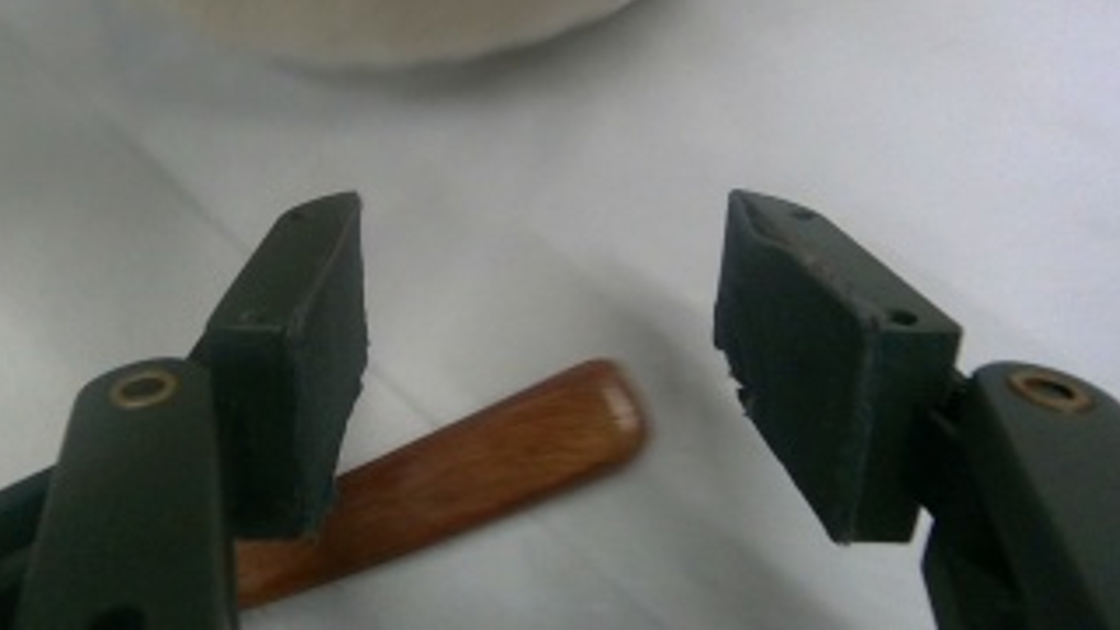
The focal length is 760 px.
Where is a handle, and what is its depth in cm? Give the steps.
Location: (488, 463)
Endpoints: (414, 445), (455, 533)
Span in pixels = sqrt((455 - 414)^2 + (533 - 445)^2) = 97 px
True span: about 1.4 cm
Depth = focal length * true span / span in pixels = 760 * 1.4 / 97 = 11.0 cm
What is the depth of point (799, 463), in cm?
8.0
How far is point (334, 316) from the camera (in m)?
0.08
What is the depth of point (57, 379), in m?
0.13
